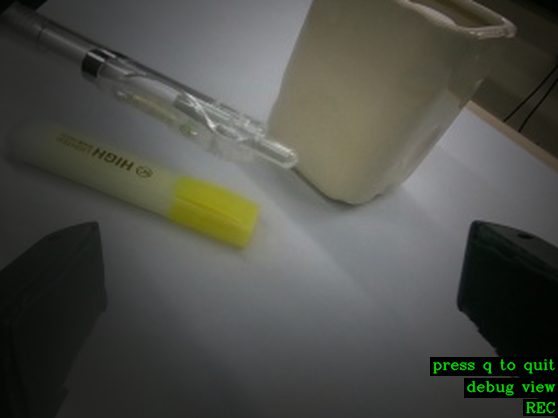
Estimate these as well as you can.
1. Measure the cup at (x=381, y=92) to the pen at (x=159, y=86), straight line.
4.4 inches
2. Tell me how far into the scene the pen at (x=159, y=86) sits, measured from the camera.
4.5 inches
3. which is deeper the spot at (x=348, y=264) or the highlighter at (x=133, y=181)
the spot at (x=348, y=264)
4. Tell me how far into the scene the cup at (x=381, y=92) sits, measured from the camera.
7.4 inches
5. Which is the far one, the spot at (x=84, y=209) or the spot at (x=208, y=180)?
the spot at (x=208, y=180)
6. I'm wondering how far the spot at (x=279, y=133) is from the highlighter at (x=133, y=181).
3.8 inches
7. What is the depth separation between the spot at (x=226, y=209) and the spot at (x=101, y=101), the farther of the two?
1.9 inches
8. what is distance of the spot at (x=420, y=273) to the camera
8.7 inches
